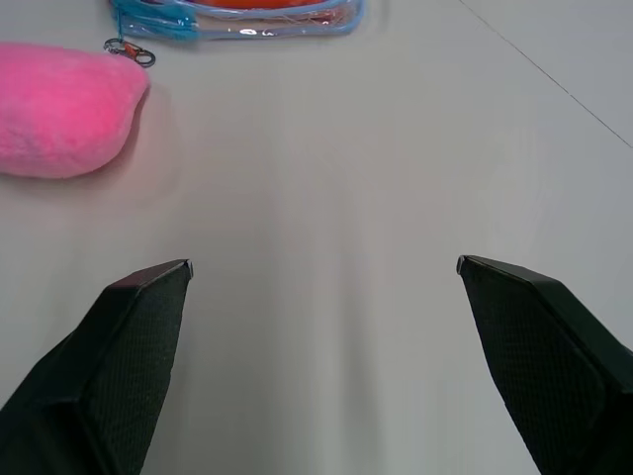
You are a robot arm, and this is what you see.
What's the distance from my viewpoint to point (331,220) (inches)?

approximately 8.2 inches

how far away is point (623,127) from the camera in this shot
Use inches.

approximately 11.1 inches

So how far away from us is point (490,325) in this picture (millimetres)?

approximately 88 millimetres

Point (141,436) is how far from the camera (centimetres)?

approximately 7.1 centimetres

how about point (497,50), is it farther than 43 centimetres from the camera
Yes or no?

no

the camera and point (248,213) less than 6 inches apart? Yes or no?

no

